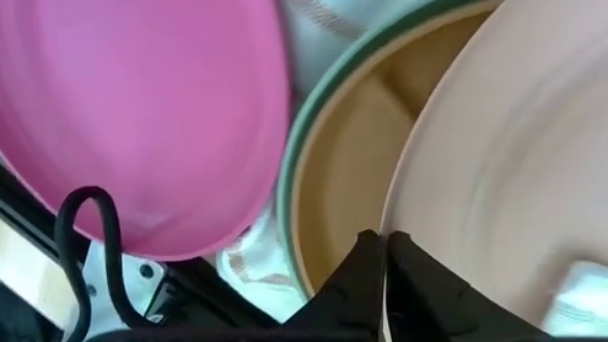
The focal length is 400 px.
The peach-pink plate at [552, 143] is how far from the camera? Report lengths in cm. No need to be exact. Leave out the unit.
12
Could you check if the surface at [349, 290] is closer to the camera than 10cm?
yes
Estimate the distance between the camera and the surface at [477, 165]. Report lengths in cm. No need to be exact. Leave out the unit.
12
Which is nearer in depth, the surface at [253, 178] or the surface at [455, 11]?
surface at [455, 11]
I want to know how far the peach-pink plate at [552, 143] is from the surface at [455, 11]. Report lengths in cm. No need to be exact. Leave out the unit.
5
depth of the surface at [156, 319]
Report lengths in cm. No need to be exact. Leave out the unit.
25
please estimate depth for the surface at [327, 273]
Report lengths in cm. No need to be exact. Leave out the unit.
19
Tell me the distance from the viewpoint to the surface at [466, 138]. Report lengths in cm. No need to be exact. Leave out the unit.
12
